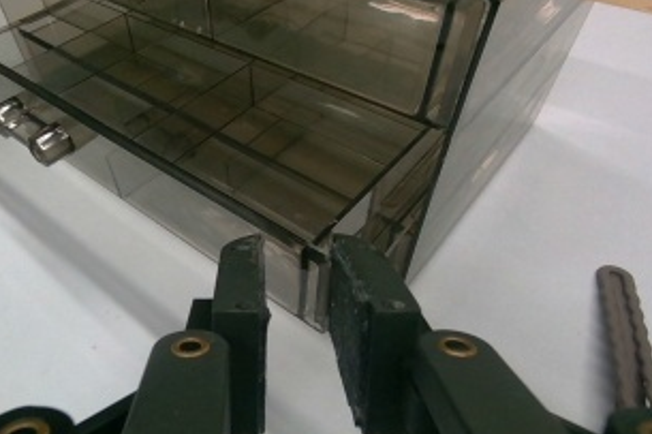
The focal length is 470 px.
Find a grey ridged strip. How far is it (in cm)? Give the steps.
Location: (627, 334)
Edge pixels: (607, 341), (647, 335)
Size in the image = sqrt((647 - 607)^2 + (341 - 335)^2) = 40 px
Actual size: about 1.2 cm
Distance from the camera = focal length * actual size / size in the image = 470 * 1.2 / 40 = 14.1 cm
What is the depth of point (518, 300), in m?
0.162
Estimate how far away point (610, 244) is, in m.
0.176
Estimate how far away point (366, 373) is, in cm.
7.5
